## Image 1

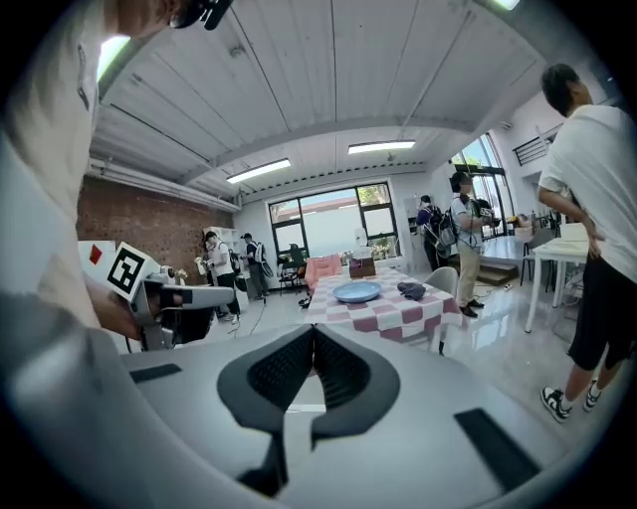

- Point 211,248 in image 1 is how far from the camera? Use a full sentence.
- Along the camera's viewing axis, point 211,248 in image 1 is 253 cm out.
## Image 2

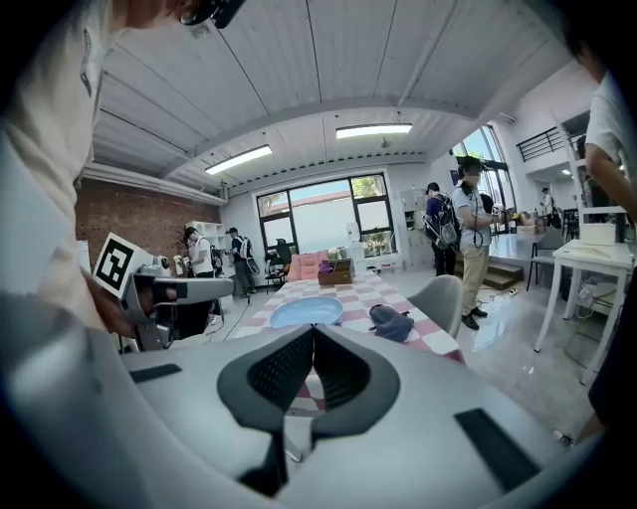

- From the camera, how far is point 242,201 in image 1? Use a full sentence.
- The z-distance from the camera to point 242,201 in image 1 is 411 cm.
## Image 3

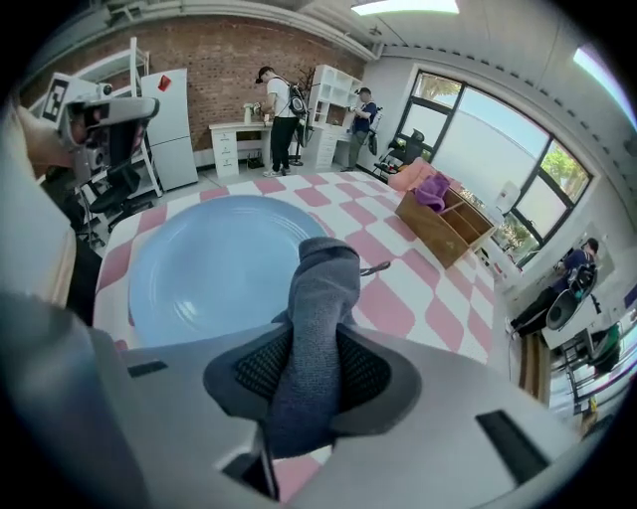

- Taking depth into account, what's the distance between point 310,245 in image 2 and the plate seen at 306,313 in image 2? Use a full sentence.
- The direct distance between point 310,245 in image 2 and the plate seen at 306,313 in image 2 works out to 354 cm.
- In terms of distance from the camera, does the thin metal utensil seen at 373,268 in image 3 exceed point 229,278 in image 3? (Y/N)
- Y
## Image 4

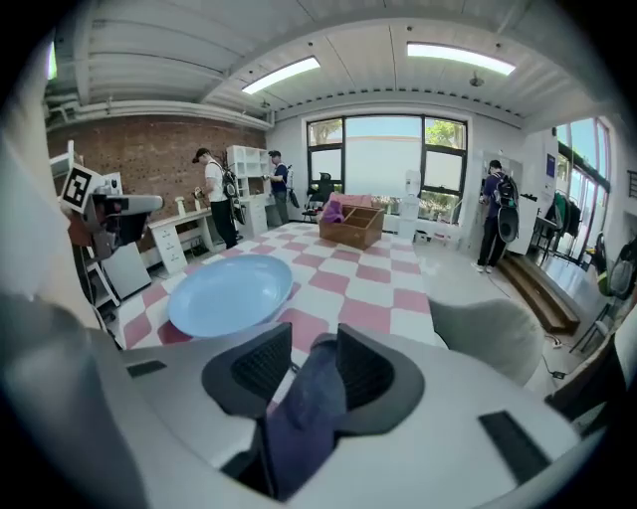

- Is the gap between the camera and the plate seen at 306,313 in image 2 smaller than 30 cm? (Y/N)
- N
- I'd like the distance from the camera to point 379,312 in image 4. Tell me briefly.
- The depth of point 379,312 in image 4 is 24 cm.
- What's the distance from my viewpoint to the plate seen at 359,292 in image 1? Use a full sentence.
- Seen from the camera, the plate seen at 359,292 in image 1 lies at a depth of 78 cm.
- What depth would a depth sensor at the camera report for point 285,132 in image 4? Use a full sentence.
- Point 285,132 in image 4 appears at a camera distance of 320 cm.
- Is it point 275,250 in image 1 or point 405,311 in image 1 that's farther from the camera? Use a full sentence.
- Of point 275,250 in image 1 and point 405,311 in image 1, the camera is farther from point 275,250 in image 1.
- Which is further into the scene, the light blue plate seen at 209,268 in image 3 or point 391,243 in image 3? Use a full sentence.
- Between the light blue plate seen at 209,268 in image 3 and point 391,243 in image 3, the greater distance from the camera belongs to point 391,243 in image 3.
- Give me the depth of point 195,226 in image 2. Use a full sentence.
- Point 195,226 in image 2 appears at a camera distance of 269 cm.
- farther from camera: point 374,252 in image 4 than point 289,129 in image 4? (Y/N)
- N
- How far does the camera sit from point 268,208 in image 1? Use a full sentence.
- Point 268,208 in image 1 lies at roughly 432 cm from the camera.
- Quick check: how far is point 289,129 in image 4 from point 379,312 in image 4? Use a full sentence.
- Measured in 3D, the distance from point 289,129 in image 4 to point 379,312 in image 4 is 435 cm.
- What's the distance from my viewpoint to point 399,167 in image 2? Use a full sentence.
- Point 399,167 in image 2 lies at roughly 338 cm from the camera.
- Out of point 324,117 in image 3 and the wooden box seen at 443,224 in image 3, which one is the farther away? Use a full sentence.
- Between point 324,117 in image 3 and the wooden box seen at 443,224 in image 3, the greater distance from the camera belongs to point 324,117 in image 3.
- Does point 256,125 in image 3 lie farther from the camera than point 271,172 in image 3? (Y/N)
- N
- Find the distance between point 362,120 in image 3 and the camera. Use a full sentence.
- The photo places point 362,120 in image 3 at a depth of 216 cm.
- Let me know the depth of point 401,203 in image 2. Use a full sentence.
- The z-distance from the camera to point 401,203 in image 2 is 306 cm.
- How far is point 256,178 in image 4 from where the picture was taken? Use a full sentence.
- From where the picture was taken, point 256,178 in image 4 is about 339 cm away.
